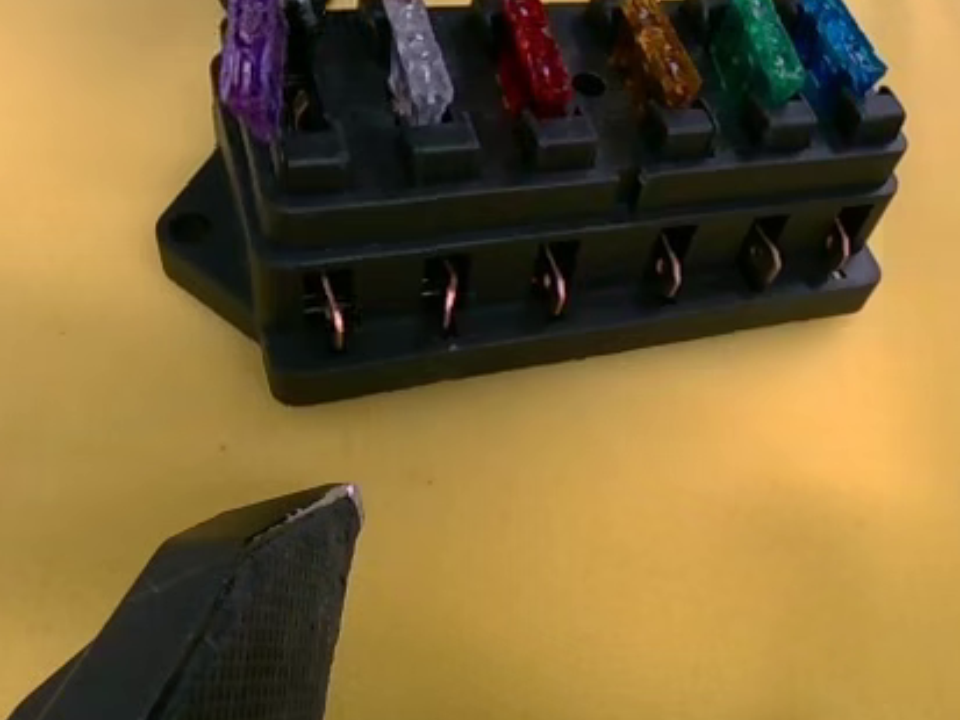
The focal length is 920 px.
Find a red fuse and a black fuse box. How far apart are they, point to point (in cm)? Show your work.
Red fuse: pixel (531, 66), depth ≈ 11.7 cm
Black fuse box: pixel (484, 240), depth ≈ 11.5 cm
Difference in the image plane ≈ 2.3 cm
Depth difference = 11.7 - 11.5 = 0.2 cm
Straight-line distance = sqrt(difference in the image plane^2 + depth difference^2) = sqrt(2.3^2 + 0.2^2) = 2.3 cm
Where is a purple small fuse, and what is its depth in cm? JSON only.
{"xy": [252, 61], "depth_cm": 10.1}
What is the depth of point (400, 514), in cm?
11.6
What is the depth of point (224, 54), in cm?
10.1
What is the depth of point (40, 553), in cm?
10.3
